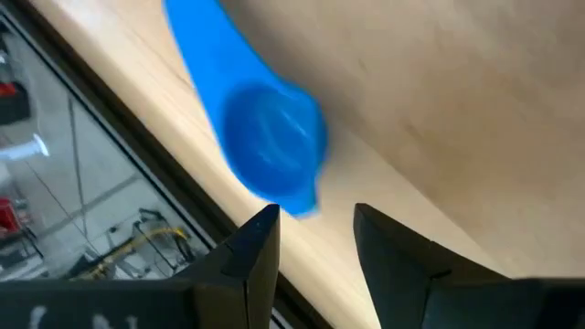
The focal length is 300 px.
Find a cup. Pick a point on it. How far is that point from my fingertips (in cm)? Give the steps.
Where the fingertips would meet: at (322, 219), depth ≈ 11.0 cm
Cup: at (266, 137), depth ≈ 13.5 cm
Ahead = object depth - fingertip depth = 13.5 - 11.0 = 2.5 cm
Right of the fingertips ≈ -2.3 cm
Down from the fingertips ≈ -3.3 cm
Straight-line distance = √(ahead² + right² + down²) = √(2.5² + (-2.3)² + (-3.3)²) = 4.7 cm
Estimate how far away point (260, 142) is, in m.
0.136
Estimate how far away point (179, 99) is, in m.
0.172
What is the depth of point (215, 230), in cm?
19.5
